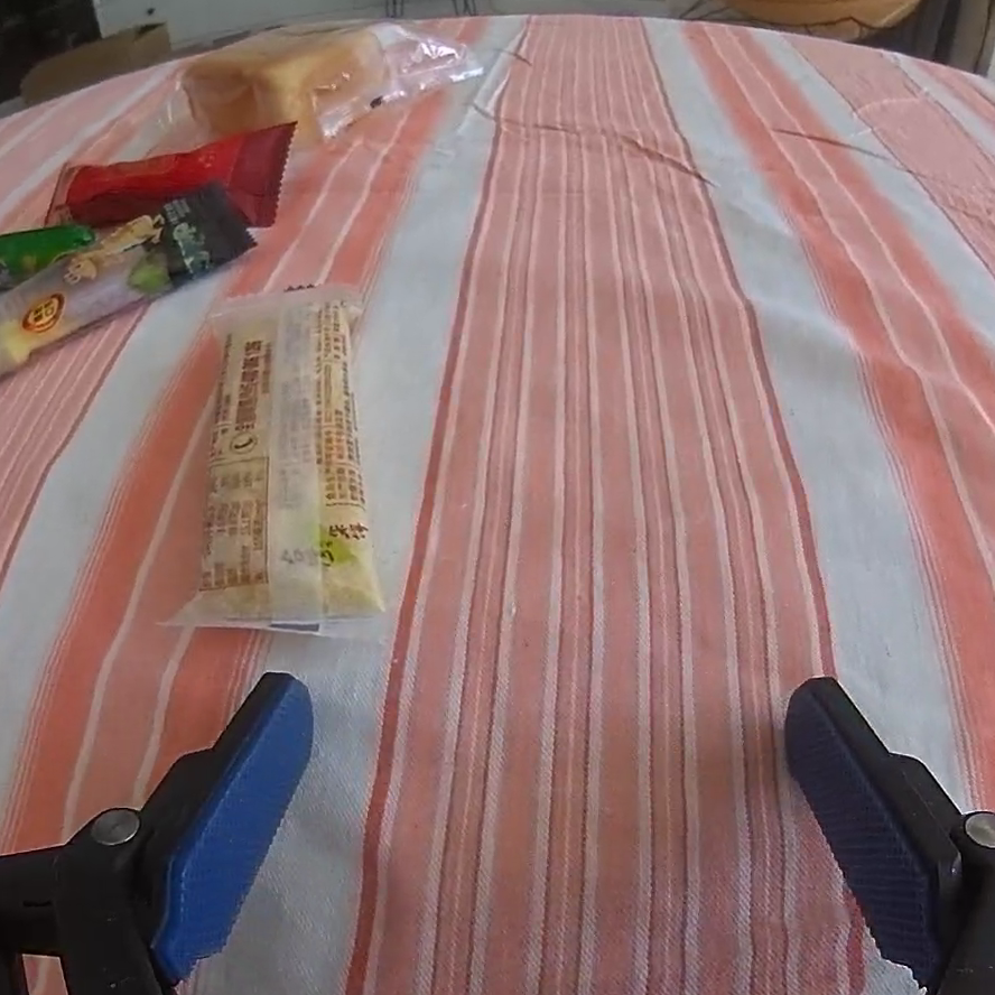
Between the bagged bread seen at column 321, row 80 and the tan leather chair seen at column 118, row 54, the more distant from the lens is the tan leather chair.
